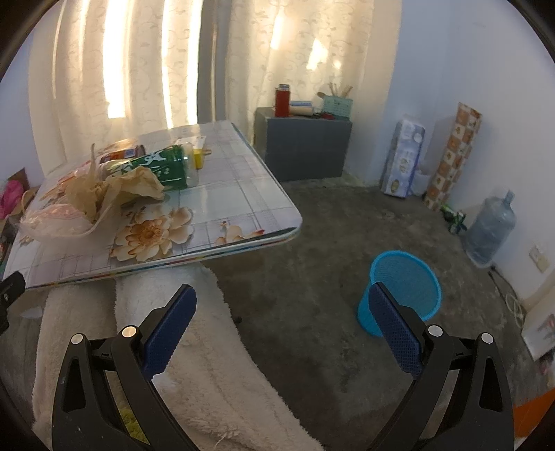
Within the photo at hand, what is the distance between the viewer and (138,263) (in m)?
0.191

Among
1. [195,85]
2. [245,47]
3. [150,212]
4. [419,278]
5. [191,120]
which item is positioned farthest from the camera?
[191,120]

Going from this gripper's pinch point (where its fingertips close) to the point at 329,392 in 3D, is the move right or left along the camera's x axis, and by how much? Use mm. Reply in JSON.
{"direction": "right", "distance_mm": 124}

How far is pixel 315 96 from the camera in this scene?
3.579 ft

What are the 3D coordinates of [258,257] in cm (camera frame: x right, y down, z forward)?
(-8.8, 10.4, 77.5)

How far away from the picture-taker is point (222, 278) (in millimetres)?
689

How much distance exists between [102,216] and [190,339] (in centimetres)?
18.4

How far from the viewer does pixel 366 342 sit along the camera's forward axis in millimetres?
550

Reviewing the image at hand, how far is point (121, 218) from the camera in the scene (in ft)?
0.770

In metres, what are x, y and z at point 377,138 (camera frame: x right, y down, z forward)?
(0.561, -0.535, 1.097)

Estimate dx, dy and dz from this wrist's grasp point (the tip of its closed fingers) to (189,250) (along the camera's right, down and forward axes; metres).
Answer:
(-0.101, -0.013, 0.083)

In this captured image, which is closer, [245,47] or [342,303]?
[342,303]

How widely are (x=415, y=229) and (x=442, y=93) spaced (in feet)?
3.315

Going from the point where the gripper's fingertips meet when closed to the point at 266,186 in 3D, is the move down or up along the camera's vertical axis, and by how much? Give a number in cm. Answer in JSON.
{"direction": "up", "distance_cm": 10.1}

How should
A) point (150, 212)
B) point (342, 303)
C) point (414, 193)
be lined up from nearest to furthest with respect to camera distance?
point (150, 212)
point (342, 303)
point (414, 193)

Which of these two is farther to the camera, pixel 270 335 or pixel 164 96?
pixel 164 96

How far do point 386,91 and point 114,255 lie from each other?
4.357 ft

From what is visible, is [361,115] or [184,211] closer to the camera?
[184,211]

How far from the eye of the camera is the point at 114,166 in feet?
0.762

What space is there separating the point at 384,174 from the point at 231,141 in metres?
1.130

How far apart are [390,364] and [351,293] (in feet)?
0.938

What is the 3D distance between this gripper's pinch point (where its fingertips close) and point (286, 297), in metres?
0.561

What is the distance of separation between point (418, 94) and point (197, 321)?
1494 mm

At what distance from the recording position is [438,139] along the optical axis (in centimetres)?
113.9

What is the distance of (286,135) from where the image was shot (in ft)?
3.356

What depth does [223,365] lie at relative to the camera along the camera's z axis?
0.156 metres

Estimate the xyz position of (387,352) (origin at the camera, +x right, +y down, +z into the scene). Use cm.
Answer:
(32.2, 38.3, 52.0)
